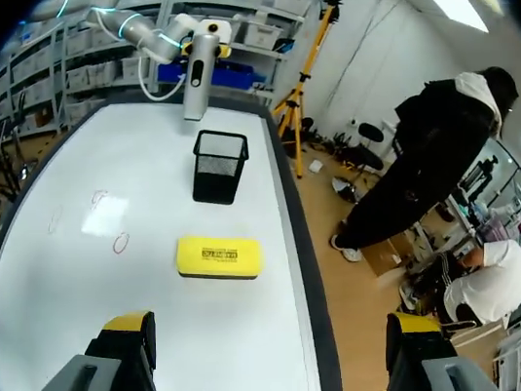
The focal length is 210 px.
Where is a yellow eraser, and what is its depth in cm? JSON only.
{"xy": [204, 256], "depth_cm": 24.6}
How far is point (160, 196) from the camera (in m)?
0.307
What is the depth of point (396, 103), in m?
2.222
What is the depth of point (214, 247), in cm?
25.9
